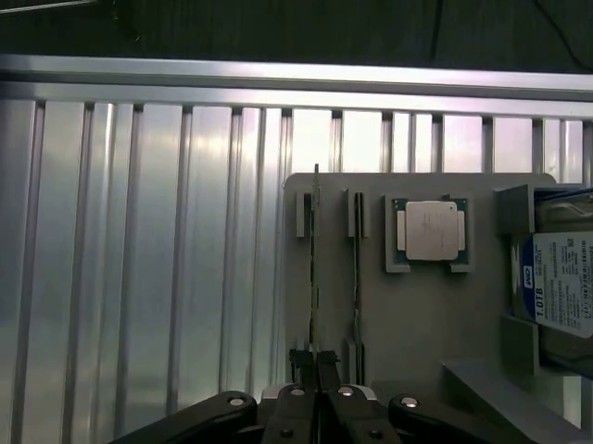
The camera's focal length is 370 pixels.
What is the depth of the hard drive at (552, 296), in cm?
23.3
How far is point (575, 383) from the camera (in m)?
0.279
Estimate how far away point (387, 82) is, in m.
0.290
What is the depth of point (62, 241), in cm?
28.5
